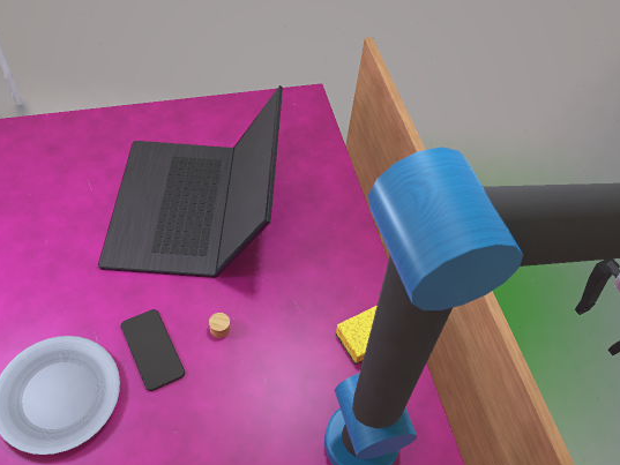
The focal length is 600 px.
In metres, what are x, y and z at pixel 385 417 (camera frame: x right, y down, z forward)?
(0.100, 0.248, 0.803)

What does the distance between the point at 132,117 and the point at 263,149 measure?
43.7cm

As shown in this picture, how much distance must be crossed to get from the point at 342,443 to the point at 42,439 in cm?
49.5

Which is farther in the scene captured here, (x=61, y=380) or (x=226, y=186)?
(x=226, y=186)

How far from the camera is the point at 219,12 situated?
2.71 metres

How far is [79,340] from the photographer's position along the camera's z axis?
1068 mm

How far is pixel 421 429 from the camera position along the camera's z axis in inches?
40.93

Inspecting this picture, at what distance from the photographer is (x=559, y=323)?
1.89 metres

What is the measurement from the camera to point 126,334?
109.2 centimetres

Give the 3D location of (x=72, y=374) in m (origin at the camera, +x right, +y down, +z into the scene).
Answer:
(-0.421, 0.251, 1.043)

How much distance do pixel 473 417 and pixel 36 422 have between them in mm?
808

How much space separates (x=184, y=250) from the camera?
120.5 centimetres

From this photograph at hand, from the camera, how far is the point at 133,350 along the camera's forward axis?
1.07m

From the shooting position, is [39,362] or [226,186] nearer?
[39,362]

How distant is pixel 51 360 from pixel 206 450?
12.80 inches

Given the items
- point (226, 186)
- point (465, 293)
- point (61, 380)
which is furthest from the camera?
point (226, 186)

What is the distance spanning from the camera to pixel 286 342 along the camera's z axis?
1118 millimetres

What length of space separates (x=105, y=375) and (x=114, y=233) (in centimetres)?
31.0

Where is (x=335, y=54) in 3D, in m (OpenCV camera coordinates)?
(0.107, -0.758, 2.588)

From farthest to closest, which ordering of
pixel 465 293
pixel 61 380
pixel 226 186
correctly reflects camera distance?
pixel 226 186, pixel 61 380, pixel 465 293

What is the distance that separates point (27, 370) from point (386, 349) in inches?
27.84

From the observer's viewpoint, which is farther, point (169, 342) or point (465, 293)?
point (169, 342)

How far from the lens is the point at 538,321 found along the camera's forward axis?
74.24 inches
